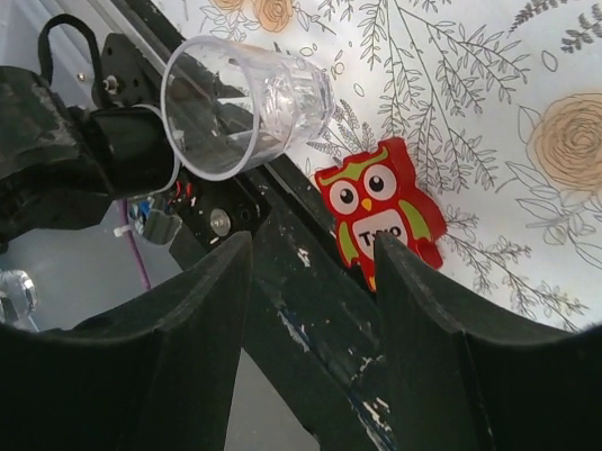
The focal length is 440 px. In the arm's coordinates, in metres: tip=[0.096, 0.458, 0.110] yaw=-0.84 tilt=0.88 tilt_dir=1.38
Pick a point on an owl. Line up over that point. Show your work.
Owl: at (373, 197)
Going straight down, the gripper lands at: (410, 199)
Offset right in the image ≈ -0.019 m
Offset up in the image ≈ 0.000 m
Image right, in the arm's axes = (cos(yaw), sin(yaw)) = (cos(-0.84), sin(-0.84)) = (0.667, -0.745)
Image up, in the arm's axes = (-sin(yaw), cos(yaw)) = (0.745, 0.667)
Move = offset right × image right + offset up × image up = -0.019 × (0.667, -0.745) + 0.000 × (0.745, 0.667) = (-0.013, 0.014) m
Target = tip + move = (0.096, 0.458) + (-0.013, 0.014) = (0.083, 0.472) m
Length of the move = √((-0.013)² + 0.014²) = 0.019 m
Lined up already (within 0.02 m)? 0.019 < 0.02, so yes
